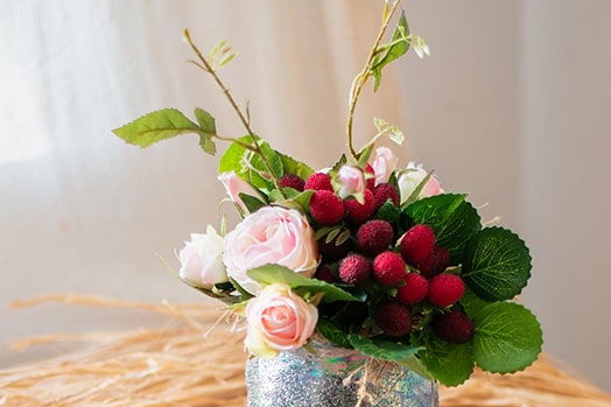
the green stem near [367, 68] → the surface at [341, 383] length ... 18 centimetres
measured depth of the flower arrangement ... 90 centimetres
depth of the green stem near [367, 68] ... 91 centimetres
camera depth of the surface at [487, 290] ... 92 centimetres
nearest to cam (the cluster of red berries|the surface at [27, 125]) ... the cluster of red berries
